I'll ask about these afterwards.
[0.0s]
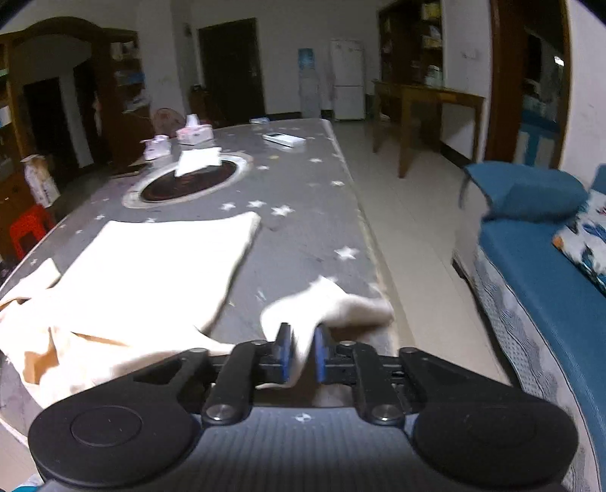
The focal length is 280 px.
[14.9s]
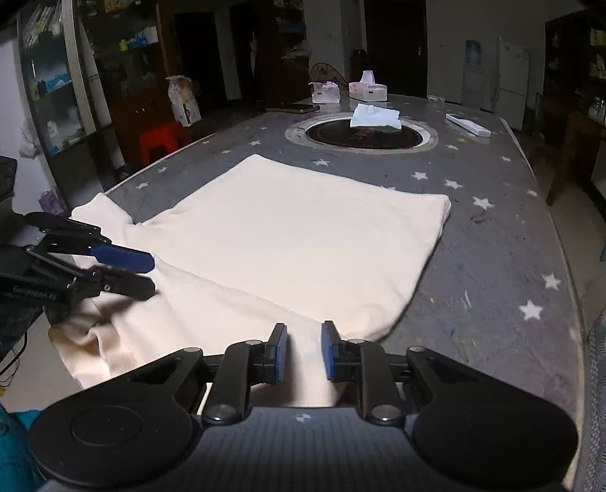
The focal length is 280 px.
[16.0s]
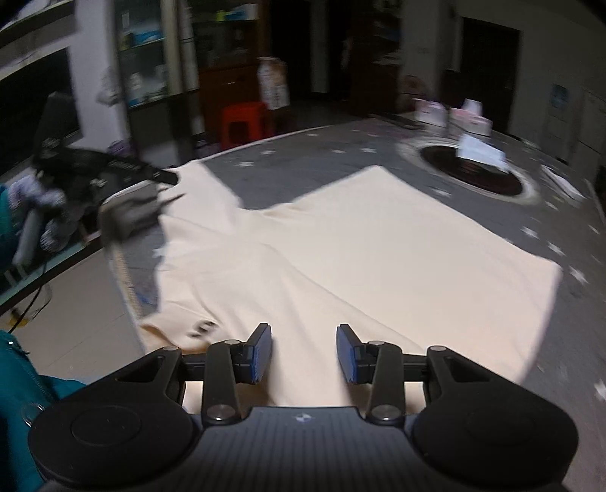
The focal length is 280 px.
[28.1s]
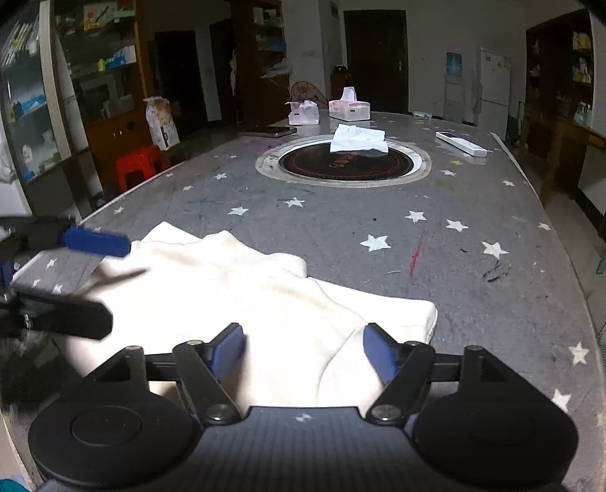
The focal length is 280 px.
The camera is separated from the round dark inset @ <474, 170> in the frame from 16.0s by 44.6 cm.
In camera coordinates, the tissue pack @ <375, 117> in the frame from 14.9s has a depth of 58.3 cm.
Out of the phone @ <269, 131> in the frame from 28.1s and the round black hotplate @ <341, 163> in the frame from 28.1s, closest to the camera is the round black hotplate.
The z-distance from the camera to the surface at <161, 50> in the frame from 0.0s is 284.7 cm.
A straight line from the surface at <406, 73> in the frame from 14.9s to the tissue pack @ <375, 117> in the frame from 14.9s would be 438.3 cm long.
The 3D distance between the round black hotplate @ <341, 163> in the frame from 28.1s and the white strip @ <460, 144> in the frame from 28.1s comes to 29.2 cm.
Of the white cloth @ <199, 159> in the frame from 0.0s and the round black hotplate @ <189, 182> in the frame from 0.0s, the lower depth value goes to the round black hotplate.
